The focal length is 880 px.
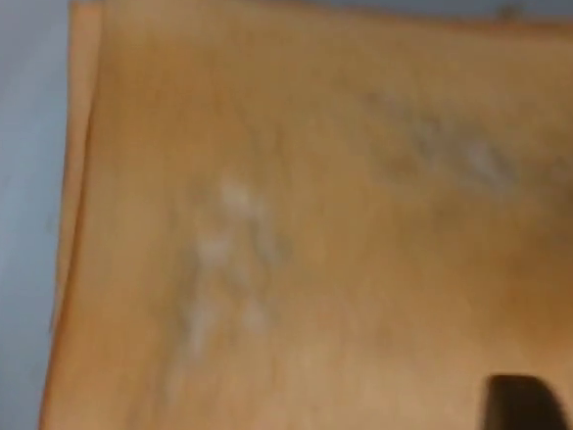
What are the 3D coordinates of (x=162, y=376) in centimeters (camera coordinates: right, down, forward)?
(-2.1, 2.7, 15.1)

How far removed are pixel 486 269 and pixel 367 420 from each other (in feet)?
0.104

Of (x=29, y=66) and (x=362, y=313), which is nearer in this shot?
(x=362, y=313)

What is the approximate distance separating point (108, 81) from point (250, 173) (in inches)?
1.25

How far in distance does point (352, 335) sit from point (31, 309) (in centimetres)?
8.4

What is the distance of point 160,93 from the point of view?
15.9cm

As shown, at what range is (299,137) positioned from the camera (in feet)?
0.503

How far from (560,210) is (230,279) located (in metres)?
0.057

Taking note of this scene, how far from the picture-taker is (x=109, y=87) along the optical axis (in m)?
0.162

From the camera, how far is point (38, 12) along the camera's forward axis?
0.193 metres

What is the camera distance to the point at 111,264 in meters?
0.154

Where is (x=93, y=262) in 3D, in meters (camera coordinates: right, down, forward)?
(-0.034, 0.008, 0.156)

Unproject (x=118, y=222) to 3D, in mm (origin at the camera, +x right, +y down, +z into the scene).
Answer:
(-30, 1, 157)

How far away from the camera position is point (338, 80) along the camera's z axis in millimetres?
153

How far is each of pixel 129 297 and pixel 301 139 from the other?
4.0 centimetres

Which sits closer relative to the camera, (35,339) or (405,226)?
(405,226)

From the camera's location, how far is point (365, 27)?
6.03 inches

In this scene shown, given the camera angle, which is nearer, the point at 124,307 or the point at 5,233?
the point at 124,307

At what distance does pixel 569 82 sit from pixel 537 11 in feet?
0.155

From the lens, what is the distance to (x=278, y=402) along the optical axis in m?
0.148

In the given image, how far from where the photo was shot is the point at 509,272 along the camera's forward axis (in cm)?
14.4
